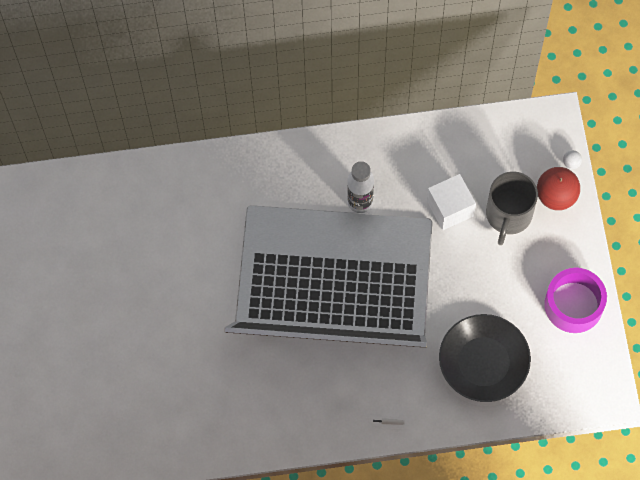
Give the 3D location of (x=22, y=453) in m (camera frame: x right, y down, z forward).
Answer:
(-0.467, 0.335, 3.000)

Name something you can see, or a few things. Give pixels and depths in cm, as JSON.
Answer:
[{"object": "mug", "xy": [511, 203], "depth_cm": 313.3}]

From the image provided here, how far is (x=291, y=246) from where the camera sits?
10.178 feet

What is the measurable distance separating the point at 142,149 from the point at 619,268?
1.15 m

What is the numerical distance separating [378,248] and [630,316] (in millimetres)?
910

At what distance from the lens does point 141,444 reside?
300.3cm

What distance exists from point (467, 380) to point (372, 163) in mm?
402

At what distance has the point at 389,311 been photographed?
3.06m

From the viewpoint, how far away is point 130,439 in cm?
300.6

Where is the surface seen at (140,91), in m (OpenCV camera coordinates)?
(-0.328, -0.272, 3.497)

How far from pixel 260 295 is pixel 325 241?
0.458 ft

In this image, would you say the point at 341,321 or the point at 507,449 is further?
the point at 507,449

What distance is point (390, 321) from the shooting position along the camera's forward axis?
3.06m

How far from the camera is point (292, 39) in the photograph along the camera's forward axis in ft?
11.10

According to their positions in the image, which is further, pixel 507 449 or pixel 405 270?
pixel 507 449

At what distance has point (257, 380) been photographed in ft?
9.96

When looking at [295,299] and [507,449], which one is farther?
[507,449]

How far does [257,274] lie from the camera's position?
3.09m
